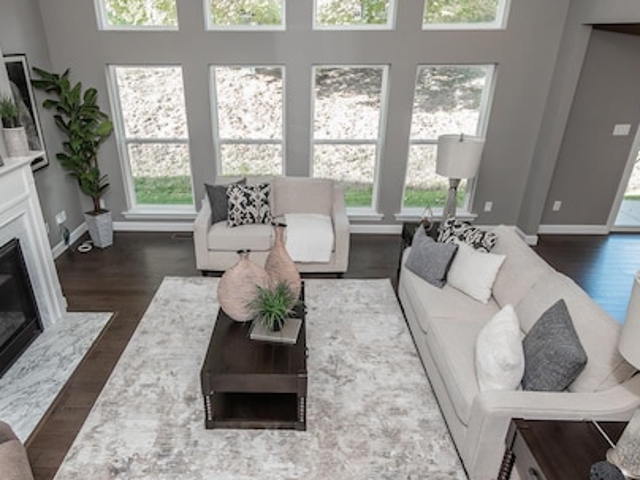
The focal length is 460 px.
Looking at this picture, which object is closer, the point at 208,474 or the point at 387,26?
the point at 208,474

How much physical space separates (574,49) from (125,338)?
4.91 m

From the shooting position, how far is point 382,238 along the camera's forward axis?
18.2 ft

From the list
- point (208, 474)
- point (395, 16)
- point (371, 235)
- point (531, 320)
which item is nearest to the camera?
point (208, 474)

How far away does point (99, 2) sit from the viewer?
4605mm

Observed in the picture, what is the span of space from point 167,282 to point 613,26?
192 inches

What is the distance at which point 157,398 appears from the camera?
9.40 feet

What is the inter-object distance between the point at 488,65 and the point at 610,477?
435cm

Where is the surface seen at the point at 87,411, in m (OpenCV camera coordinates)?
(-1.49, 1.09, 2.76)

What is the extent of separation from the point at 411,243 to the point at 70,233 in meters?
3.80

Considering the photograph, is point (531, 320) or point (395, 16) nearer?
point (531, 320)

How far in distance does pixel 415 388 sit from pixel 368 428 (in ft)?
1.67

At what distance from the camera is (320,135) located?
5.30 meters

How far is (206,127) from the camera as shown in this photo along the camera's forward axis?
509cm

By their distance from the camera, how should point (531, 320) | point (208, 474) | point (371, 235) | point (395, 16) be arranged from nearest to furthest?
point (208, 474) < point (531, 320) < point (395, 16) < point (371, 235)

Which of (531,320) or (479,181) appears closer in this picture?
(531,320)

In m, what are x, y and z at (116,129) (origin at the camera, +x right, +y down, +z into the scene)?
(-2.34, -1.26, 5.09)

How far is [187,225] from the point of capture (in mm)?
5530

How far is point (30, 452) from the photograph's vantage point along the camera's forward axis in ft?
8.02

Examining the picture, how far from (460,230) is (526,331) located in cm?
107

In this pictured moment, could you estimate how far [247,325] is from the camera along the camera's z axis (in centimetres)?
294

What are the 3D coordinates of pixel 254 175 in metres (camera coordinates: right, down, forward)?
(-0.78, -0.75, 5.29)

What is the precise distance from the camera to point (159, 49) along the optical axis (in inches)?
187
